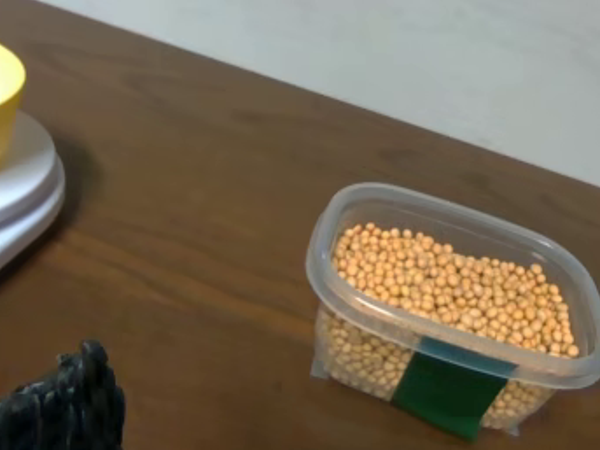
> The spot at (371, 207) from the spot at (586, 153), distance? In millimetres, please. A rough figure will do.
377 mm
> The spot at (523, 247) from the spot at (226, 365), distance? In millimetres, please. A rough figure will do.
185 mm
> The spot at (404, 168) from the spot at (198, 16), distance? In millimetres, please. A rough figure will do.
273 mm
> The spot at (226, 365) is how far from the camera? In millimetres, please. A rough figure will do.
304 mm
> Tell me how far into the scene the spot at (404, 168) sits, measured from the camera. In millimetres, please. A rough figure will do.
519 mm
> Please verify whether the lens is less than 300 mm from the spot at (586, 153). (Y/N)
N
